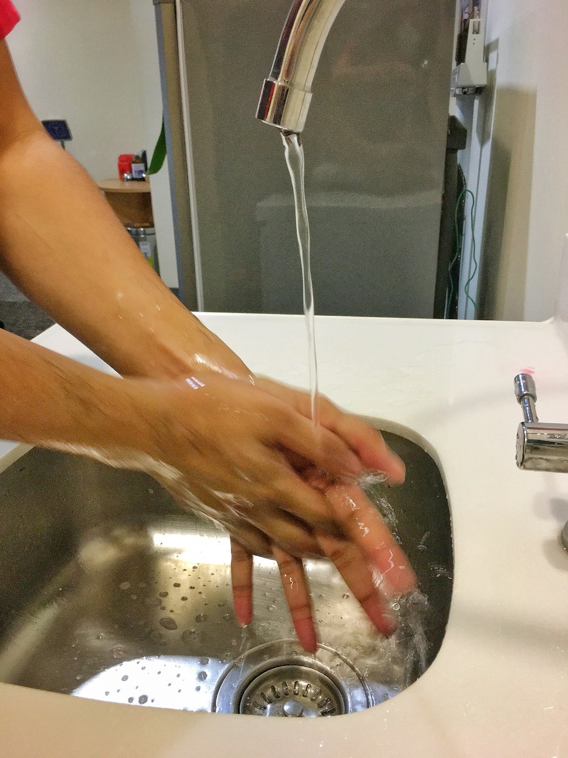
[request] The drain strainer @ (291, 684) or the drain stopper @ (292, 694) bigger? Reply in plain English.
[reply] The drain strainer, in real size.
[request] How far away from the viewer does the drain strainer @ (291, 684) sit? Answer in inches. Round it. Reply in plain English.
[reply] The drain strainer @ (291, 684) sits about 23 in away.
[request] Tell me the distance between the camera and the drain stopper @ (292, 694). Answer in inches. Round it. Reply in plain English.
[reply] Roughly 23 in.
